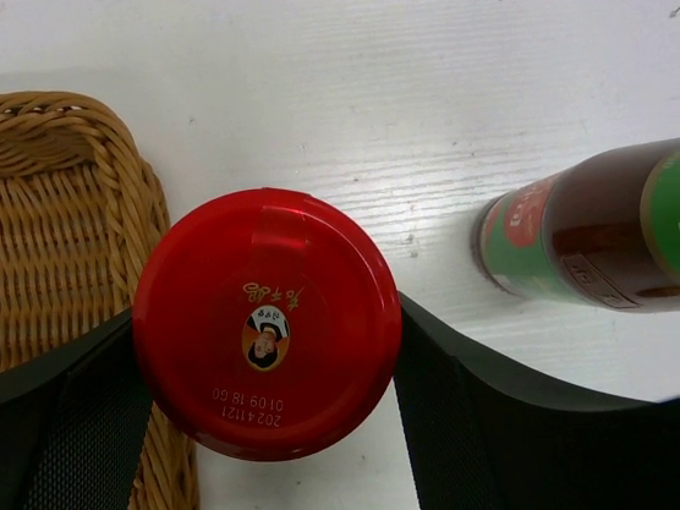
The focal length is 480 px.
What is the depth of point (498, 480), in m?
0.070
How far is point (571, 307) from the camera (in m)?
0.238
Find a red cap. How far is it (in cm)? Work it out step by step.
Location: (268, 305)
Opposite edges: (267, 188), (267, 459)
Size in pixels = 459 - 188 = 271 px
Real size ≈ 6.4 cm
Depth = focal length * real size / size in pixels = 480 * 6.4 / 271 = 11.3 cm
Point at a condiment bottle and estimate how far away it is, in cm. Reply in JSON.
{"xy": [588, 235], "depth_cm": 13.8}
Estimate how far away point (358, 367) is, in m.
0.112
